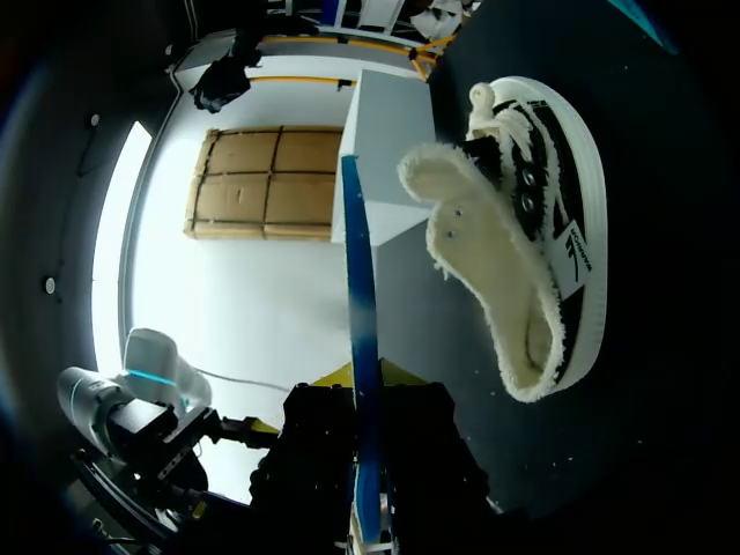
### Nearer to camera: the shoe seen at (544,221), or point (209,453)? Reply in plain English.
The shoe seen at (544,221) is closer.

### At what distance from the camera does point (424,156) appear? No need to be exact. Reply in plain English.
11 cm from the camera.

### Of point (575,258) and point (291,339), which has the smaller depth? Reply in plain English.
Point (575,258), I think.

